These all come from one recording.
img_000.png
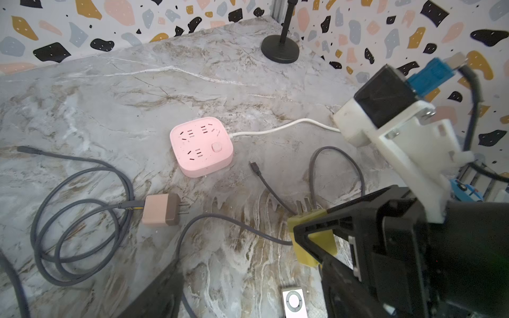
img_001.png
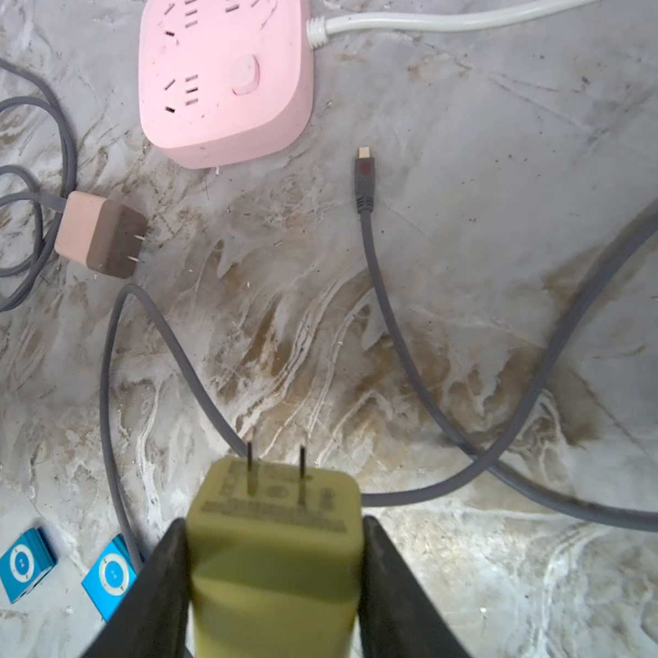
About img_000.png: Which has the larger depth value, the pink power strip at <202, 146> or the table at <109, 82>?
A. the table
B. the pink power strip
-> A. the table
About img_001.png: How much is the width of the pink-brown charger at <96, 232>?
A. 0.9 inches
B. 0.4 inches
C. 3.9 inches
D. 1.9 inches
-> D. 1.9 inches
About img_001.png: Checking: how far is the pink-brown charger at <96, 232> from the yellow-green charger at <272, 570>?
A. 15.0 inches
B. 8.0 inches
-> B. 8.0 inches
